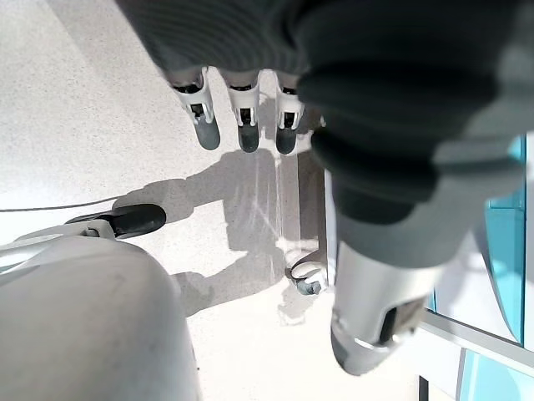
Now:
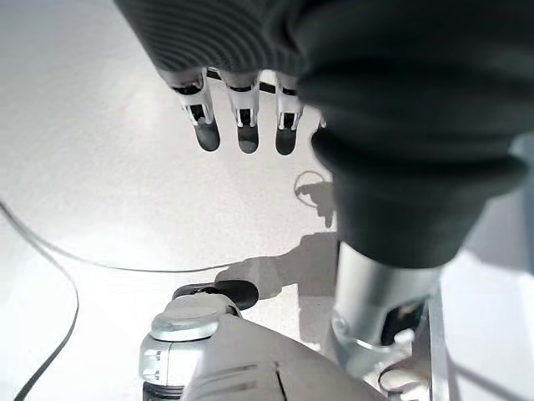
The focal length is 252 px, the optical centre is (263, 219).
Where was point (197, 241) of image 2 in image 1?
[79, 171]
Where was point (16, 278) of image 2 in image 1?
out of view
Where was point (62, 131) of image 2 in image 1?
out of view
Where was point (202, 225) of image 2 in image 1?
[81, 152]
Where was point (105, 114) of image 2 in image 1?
out of view
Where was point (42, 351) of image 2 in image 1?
out of view
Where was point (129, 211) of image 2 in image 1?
out of view
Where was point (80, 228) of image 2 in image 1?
out of view
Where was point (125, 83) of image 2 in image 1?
out of view
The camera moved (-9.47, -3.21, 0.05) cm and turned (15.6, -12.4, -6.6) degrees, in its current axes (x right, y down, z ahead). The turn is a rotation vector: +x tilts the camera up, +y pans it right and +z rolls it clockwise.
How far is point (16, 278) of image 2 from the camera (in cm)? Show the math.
Match in image 1: out of view, so can't triangulate
Depth ≈ 52.7 cm
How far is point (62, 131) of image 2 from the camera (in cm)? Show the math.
Match in image 1: out of view, so can't triangulate
Depth ≈ 60.9 cm
